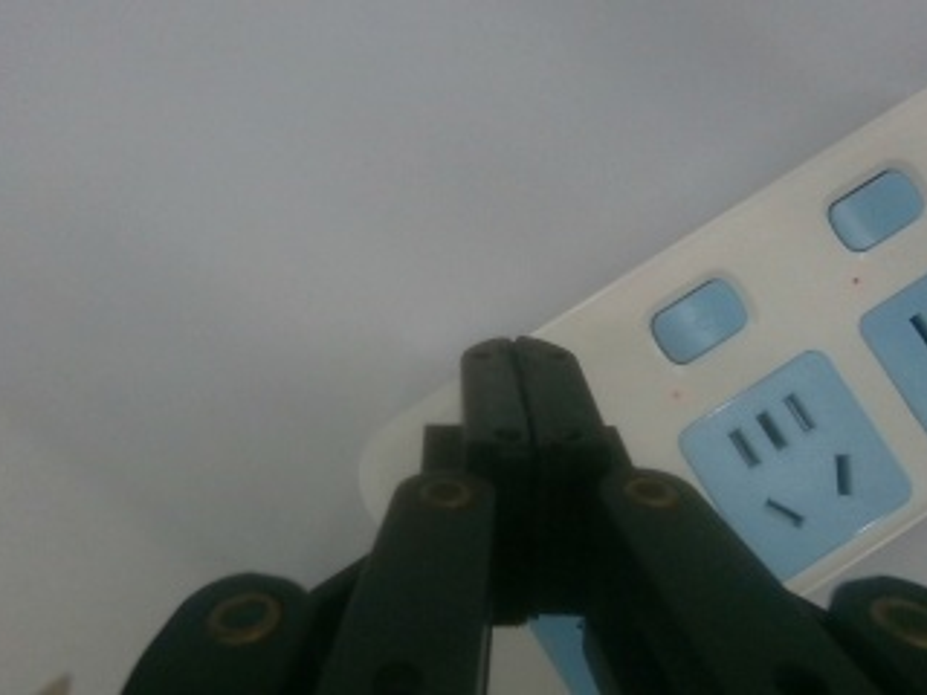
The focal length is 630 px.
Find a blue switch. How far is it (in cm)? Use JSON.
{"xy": [879, 209], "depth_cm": 12.5}
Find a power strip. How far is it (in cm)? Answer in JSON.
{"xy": [827, 354], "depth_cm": 12.3}
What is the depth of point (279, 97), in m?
0.160
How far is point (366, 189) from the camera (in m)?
0.158
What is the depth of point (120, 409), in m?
0.155
